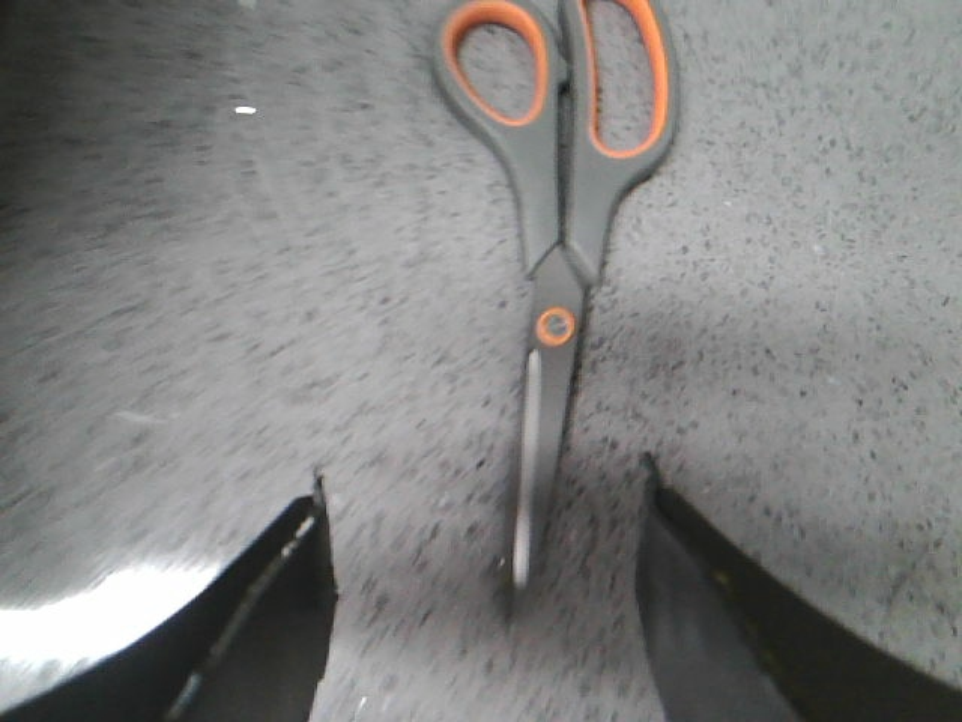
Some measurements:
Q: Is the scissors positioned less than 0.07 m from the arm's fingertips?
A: no
